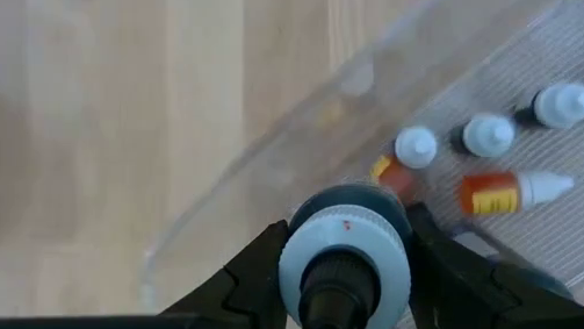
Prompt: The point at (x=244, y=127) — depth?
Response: 21.4 cm

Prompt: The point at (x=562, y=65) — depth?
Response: 18.0 cm

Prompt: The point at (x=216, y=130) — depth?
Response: 21.7 cm

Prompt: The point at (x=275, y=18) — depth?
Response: 20.7 cm

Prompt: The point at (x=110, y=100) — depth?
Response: 22.9 cm

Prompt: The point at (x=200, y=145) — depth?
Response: 21.9 cm

